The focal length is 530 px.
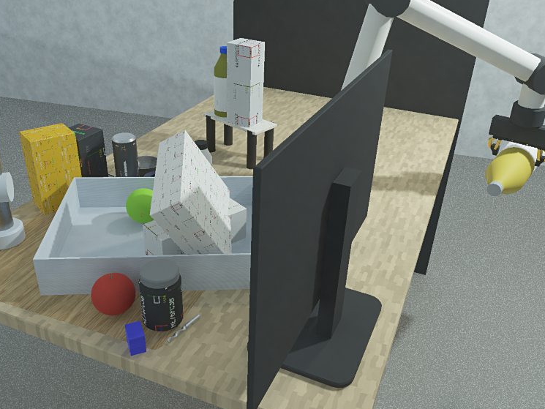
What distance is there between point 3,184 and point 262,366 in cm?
63.7

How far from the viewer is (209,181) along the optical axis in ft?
3.291

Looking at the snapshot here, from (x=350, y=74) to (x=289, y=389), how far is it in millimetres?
642

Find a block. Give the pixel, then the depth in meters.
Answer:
[135, 338], 0.776 meters

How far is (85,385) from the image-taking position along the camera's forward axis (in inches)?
60.79

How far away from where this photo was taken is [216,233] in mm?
922

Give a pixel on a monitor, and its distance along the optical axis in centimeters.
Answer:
(314, 242), 68.9 centimeters

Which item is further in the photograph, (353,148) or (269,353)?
(353,148)

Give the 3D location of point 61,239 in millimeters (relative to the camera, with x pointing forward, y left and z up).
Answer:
(1014, 406, -68)

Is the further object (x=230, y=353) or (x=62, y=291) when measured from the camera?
(x=62, y=291)

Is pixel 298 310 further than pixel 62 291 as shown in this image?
No

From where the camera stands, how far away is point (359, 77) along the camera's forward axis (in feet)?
2.352

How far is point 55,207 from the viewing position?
1.136 m

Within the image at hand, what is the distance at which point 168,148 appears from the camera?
97.3cm

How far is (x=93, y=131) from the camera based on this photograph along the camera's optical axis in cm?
120.0

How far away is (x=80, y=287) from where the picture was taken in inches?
35.43

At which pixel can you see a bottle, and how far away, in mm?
(510, 169), 1171 mm

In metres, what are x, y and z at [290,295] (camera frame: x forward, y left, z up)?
(0.643, -0.022, -0.111)

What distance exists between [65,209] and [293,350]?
1.796ft

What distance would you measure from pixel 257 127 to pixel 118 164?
14.16 inches
